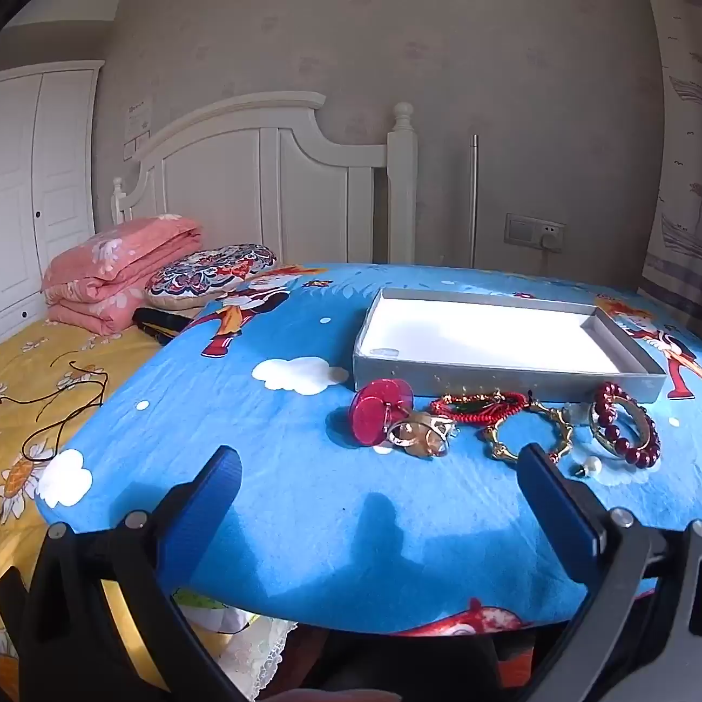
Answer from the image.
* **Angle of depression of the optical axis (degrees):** 29
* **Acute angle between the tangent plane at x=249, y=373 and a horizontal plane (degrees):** 0
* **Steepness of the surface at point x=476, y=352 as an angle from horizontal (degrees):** 1
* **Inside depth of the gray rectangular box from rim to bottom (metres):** 0.030
